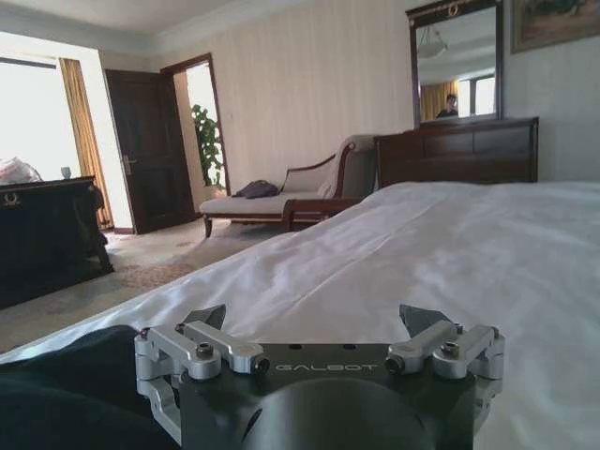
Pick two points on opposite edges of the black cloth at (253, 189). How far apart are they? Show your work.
Physical size ≈ 40.8 cm
Opposite edges: (239, 191), (276, 187)
Size in pixels = √((276 − 239)² + (191 − 187)²) = 37 px
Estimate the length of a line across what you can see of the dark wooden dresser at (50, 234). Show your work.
Physical size ≈ 79.4 cm
Opposite edges: (45, 182), (56, 288)
Size in pixels = √((56 − 45)² + (288 − 182)²) = 107 px
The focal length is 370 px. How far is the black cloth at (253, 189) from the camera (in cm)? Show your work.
Depth = focal length × physical size ÷ size in pixels = 370 × 40.8 ÷ 37 = 408.0 cm
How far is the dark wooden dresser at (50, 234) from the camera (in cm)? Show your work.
Depth = focal length × physical size ÷ size in pixels = 370 × 79.4 ÷ 107 = 274.6 cm
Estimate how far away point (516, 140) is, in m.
2.536
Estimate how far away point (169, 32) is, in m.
4.621
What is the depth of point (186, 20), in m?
4.334
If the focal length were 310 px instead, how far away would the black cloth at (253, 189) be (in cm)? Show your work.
Depth = focal length × physical size ÷ size in pixels = 310 × 40.8 ÷ 37 = 341.8 cm
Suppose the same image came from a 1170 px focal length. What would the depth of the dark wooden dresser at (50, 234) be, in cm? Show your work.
Depth = focal length × physical size ÷ size in pixels = 1170 × 79.4 ÷ 107 = 868.2 cm
